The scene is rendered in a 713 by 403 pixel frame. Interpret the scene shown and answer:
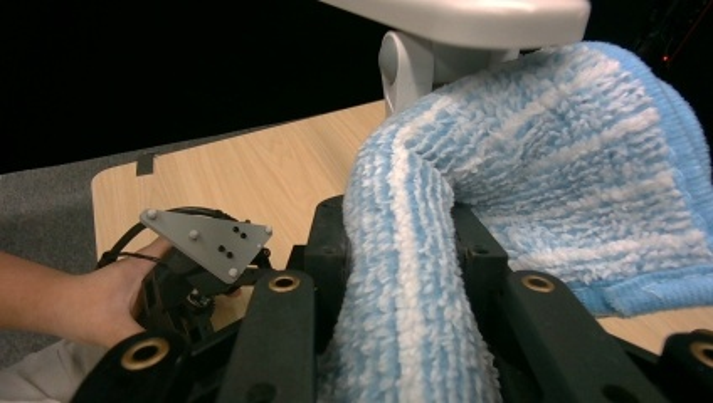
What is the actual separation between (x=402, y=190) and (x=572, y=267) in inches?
1.95

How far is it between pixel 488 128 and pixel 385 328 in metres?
0.056

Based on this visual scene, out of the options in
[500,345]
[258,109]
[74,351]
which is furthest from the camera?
[258,109]

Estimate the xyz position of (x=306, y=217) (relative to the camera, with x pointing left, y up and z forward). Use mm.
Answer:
(61, -20, 453)

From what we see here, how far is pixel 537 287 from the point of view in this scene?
0.068m

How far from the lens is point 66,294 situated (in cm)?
26.6

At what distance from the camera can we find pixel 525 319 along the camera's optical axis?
0.061 m

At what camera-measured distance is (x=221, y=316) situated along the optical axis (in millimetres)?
347

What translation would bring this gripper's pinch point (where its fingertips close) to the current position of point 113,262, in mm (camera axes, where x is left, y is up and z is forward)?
(197, -41, 170)

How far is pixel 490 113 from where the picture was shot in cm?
9.0

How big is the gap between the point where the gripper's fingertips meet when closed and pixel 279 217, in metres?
0.354

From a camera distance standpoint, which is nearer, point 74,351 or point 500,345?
point 500,345

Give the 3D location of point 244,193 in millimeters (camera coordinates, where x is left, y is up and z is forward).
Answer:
(145, 9, 477)

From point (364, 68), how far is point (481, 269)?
147.7cm

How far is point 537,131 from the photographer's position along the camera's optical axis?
0.294ft

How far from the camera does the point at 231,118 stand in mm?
1352

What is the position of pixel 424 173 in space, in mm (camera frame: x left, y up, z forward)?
(-16, 7, 87)

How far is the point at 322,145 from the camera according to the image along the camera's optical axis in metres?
0.560

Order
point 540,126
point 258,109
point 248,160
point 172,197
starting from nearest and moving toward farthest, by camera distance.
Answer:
point 540,126 < point 172,197 < point 248,160 < point 258,109

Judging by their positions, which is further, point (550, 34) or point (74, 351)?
point (74, 351)

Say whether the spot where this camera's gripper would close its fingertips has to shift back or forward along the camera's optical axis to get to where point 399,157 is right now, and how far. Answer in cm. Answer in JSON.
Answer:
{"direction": "back", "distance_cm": 2.4}

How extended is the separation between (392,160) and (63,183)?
1690mm

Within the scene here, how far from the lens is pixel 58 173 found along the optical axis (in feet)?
4.586

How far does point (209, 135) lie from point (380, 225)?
1422 mm

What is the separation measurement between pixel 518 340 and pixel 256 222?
409 millimetres

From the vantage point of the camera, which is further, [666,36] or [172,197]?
[666,36]

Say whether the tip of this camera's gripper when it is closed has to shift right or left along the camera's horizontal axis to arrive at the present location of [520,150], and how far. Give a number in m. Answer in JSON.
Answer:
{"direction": "right", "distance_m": 0.032}
